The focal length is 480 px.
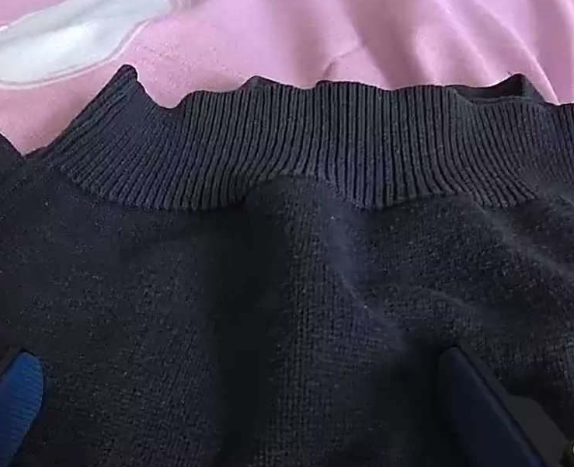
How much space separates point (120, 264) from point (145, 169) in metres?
0.044

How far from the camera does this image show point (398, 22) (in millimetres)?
252

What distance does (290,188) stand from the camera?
0.143 m

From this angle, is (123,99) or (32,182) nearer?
(32,182)

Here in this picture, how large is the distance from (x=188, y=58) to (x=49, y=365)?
0.572 ft

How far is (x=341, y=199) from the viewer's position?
0.146m

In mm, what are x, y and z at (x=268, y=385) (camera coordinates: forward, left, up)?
(107, 4, -35)

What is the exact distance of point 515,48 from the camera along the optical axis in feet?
0.833

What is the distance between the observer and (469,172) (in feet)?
0.520

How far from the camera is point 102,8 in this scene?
11.49 inches

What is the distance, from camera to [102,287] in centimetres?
13.1

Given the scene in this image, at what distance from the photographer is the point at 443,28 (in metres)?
0.240

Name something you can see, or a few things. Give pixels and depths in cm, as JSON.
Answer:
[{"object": "dark navy knit sweater", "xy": [280, 332], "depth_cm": 11.7}, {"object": "pink bed cover", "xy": [319, 22], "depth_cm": 26.8}]

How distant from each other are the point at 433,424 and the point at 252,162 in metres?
0.103

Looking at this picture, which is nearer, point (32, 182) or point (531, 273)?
point (531, 273)

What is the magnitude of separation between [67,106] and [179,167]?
90mm

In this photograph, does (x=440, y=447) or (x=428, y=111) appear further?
(x=428, y=111)

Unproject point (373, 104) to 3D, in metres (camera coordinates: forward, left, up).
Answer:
(0.164, -0.032, 0.046)
